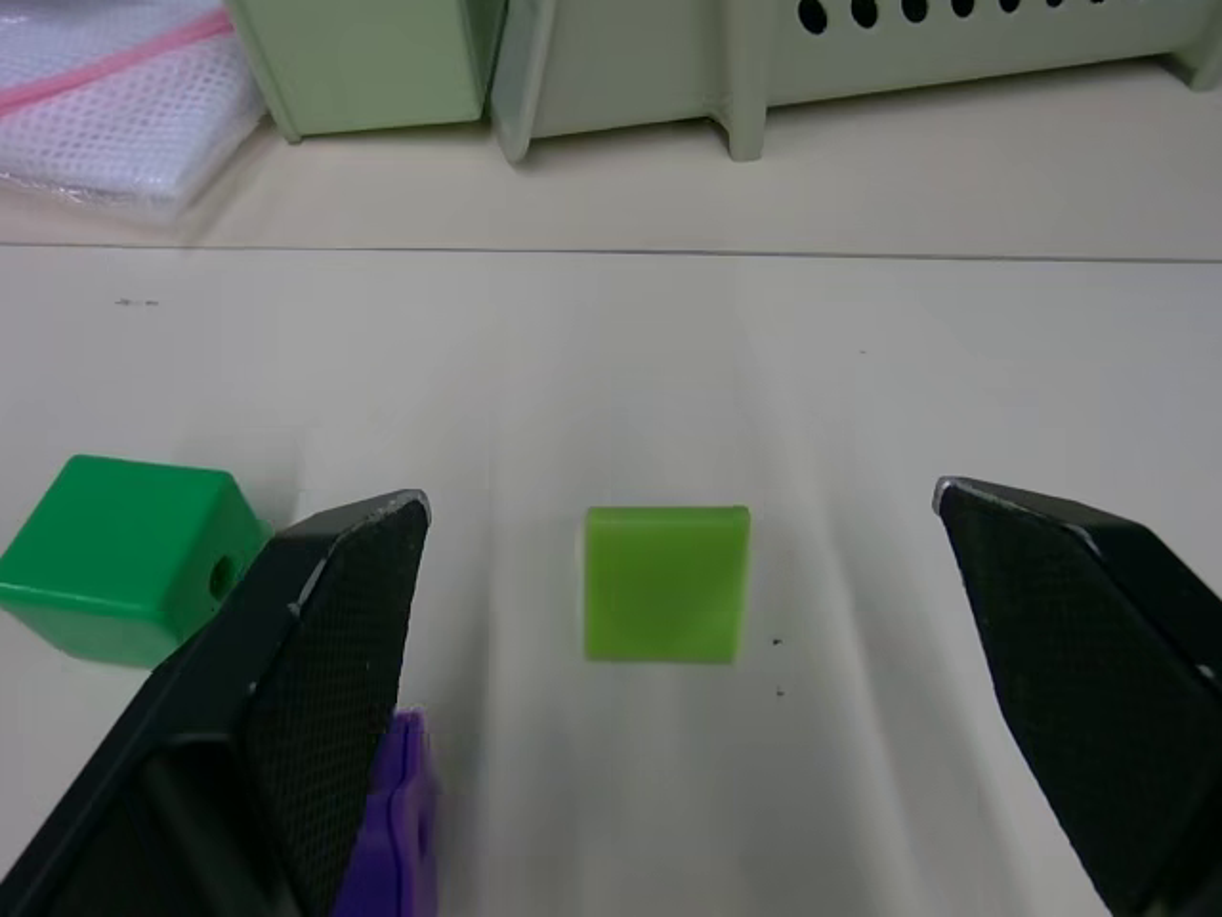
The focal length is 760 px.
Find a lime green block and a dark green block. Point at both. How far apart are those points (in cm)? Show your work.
Lime green block: pixel (665, 583), depth ≈ 13.8 cm
Dark green block: pixel (125, 558), depth ≈ 12.4 cm
Gap across the image ≈ 9.1 cm
Depth gap = 13.8 − 12.4 = 1.4 cm
Straight-line distance = √(gap across the image² + depth gap²) = √(9.1² + 1.4²) = 9.2 cm
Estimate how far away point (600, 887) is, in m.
0.125
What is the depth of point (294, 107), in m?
0.251
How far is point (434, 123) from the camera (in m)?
0.263
